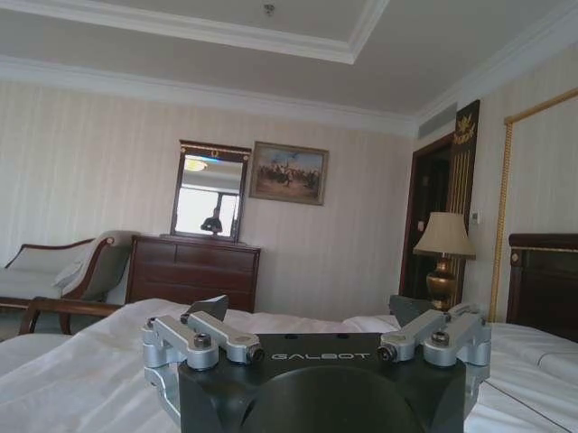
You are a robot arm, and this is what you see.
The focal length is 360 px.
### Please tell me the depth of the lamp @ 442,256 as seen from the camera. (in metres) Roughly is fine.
It's about 2.58 m away.

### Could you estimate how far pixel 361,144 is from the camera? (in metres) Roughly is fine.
3.85 m from the camera.

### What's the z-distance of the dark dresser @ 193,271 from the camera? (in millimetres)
Depth: 3189 mm.

